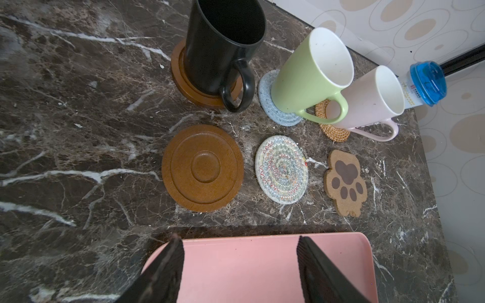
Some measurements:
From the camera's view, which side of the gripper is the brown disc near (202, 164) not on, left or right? right
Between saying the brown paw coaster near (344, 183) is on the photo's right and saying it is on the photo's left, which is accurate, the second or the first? the first
